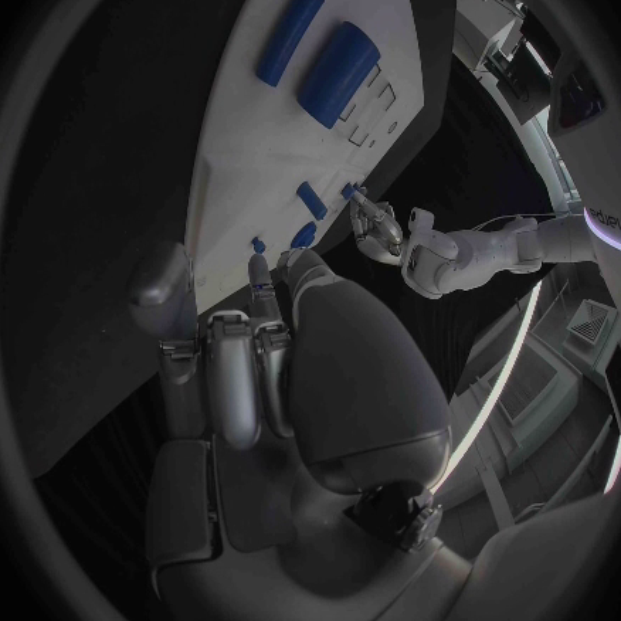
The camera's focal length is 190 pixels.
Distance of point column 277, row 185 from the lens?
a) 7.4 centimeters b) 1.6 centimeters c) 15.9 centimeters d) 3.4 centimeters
c
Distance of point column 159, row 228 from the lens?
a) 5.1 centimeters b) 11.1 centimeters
b
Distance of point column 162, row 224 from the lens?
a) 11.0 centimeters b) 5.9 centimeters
a
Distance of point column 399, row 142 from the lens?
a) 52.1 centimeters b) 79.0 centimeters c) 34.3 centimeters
c
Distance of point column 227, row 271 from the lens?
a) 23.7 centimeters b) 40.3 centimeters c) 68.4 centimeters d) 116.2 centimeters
a
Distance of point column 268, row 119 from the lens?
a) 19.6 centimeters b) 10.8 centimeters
b
